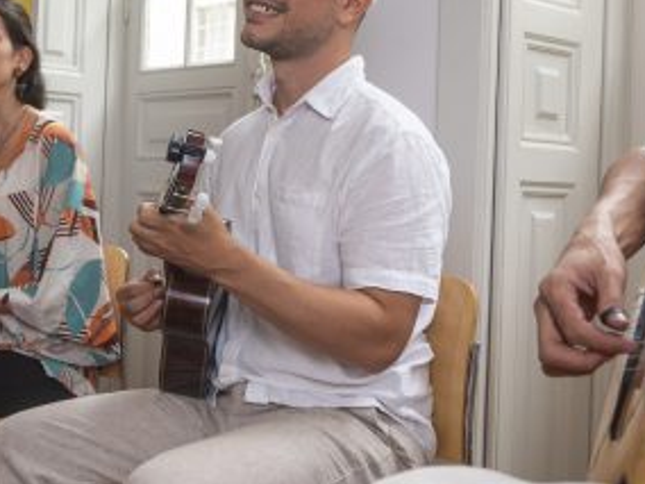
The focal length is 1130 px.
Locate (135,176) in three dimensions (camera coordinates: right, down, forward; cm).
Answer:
(-62, -22, 373)

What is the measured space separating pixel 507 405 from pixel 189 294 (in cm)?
90

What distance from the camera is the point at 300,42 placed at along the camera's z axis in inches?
77.7

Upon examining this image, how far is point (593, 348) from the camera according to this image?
3.77ft

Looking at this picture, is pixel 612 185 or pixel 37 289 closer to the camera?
pixel 612 185

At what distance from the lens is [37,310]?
228cm

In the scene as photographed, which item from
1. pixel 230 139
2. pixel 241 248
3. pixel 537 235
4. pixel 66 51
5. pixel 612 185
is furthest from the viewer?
pixel 66 51

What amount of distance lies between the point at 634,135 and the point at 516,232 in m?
0.48

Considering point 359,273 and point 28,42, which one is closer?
point 359,273

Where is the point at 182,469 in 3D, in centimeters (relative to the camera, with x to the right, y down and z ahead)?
(-19, 31, 157)

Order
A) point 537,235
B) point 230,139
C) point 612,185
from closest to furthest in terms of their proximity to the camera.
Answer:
point 612,185 → point 230,139 → point 537,235

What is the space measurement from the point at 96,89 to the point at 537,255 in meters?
1.86

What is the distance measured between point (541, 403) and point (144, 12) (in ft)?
6.66

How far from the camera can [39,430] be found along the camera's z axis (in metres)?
1.85

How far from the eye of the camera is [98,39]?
380cm

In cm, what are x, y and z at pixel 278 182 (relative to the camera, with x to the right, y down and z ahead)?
(-8, -10, 191)

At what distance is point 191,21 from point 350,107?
183 centimetres

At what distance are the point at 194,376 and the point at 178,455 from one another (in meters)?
0.27

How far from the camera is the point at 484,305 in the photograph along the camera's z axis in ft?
7.81

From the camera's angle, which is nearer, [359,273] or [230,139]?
[359,273]

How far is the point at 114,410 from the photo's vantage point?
74.6 inches

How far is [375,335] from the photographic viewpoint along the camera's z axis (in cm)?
171

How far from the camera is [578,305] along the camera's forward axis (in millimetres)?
1162
